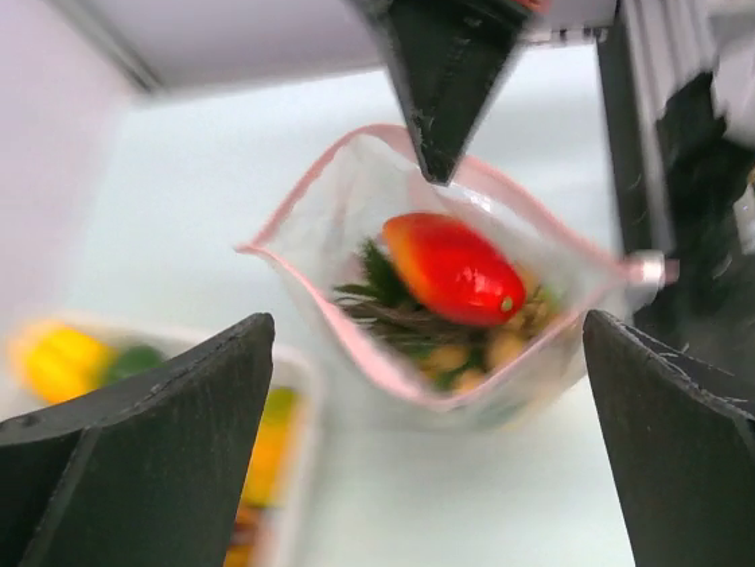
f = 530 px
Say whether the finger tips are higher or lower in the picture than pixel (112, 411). In the picture, the finger tips appear higher than pixel (112, 411).
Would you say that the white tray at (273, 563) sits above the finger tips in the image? No.
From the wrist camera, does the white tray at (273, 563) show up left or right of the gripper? I'd say left.
